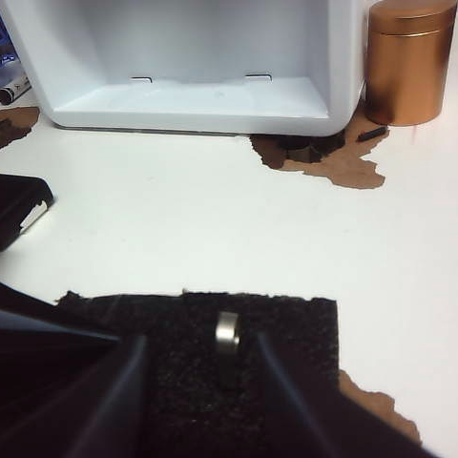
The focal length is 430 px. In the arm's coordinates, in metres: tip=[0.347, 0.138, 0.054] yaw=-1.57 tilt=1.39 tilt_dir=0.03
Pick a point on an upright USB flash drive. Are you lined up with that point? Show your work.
Upright USB flash drive: at (227, 332)
Spot straight below the gripper: (177, 446)
Gap right in the image: about 0.016 m
Gap up in the image: about 0.021 m
Image right, in the arm's axes = (cos(yaw), sin(yaw)) = (cos(-1.57), sin(-1.57)) = (0.001, -1.000)
Image up, in the arm's axes = (-sin(yaw), cos(yaw)) = (1.000, 0.001)
Move = gap right * image right + gap up * image up = 0.016 * (0.001, -1.000) + 0.021 * (1.000, 0.001) = (0.021, -0.016) m
Goal = tip + move = (0.347, 0.138) + (0.021, -0.016) = (0.368, 0.122) m
Length of the move = sqrt(0.021^2 + (-0.016)^2) = 0.026 m
Lined up (within 0.02 m)? 0.026 >= 0.02, so no
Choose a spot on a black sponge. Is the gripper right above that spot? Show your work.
Black sponge: at (198, 372)
Spot straight below the gripper: (177, 446)
Gap right in the image: about 0.005 m
Gap up in the image: about 0.020 m
Image right, in the arm's axes = (cos(yaw), sin(yaw)) = (cos(-1.57), sin(-1.57)) = (0.001, -1.000)
Image up, in the arm's axes = (-sin(yaw), cos(yaw)) = (1.000, 0.001)
Move = gap right * image right + gap up * image up = 0.005 * (0.001, -1.000) + 0.020 * (1.000, 0.001) = (0.020, -0.005) m
Goal = tip + move = (0.347, 0.138) + (0.020, -0.005) = (0.367, 0.133) m
Length of the move = sqrt(0.020^2 + (-0.005)^2) = 0.021 m
Lined up (within 0.02 m)? 0.021 >= 0.02, so no
